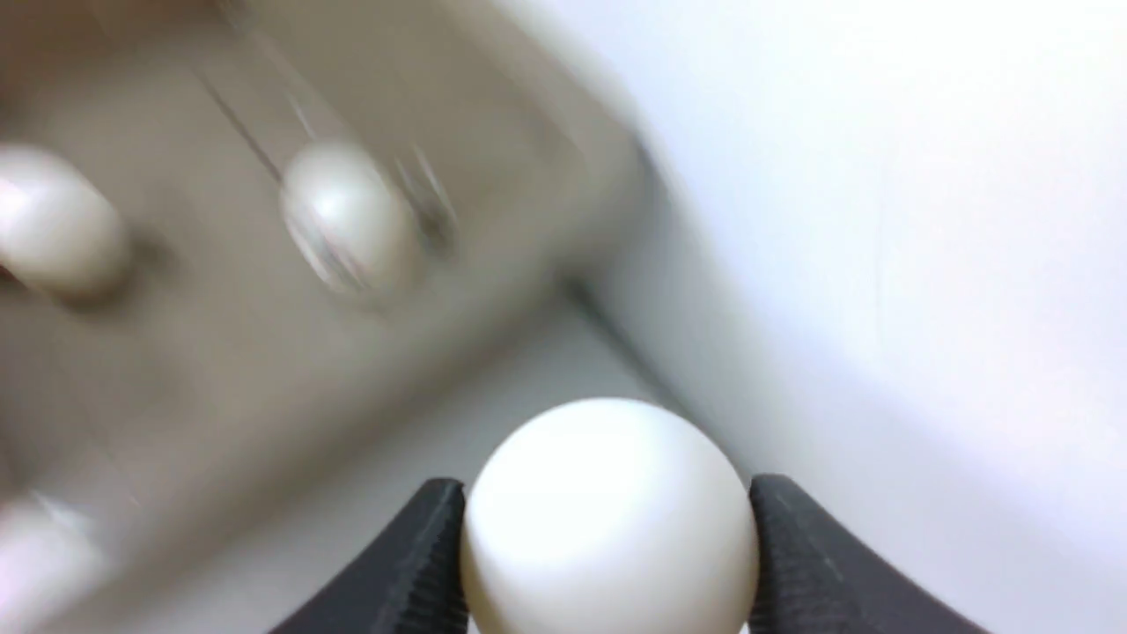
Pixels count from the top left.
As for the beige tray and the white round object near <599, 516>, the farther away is the beige tray.
